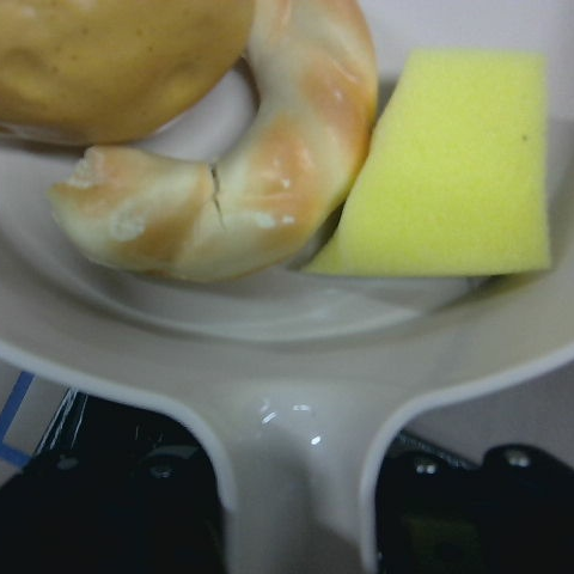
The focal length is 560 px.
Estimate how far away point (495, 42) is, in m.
0.177
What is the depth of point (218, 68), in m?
0.153
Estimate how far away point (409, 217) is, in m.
0.141
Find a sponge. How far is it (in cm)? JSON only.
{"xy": [445, 200], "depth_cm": 14.0}
